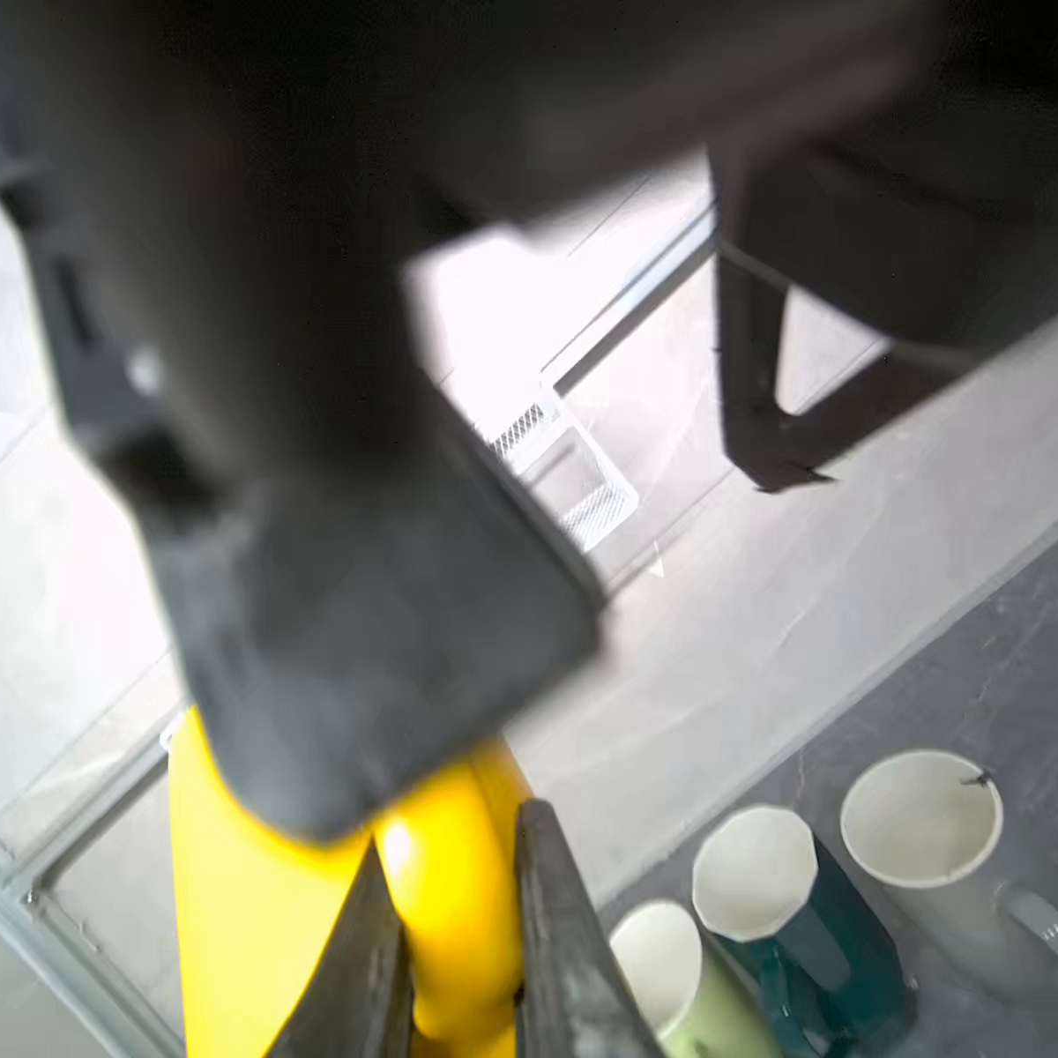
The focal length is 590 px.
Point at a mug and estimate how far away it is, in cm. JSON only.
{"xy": [777, 901], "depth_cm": 34.6}
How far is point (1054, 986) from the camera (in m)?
0.310
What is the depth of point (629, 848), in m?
0.627
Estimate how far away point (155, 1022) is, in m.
0.694
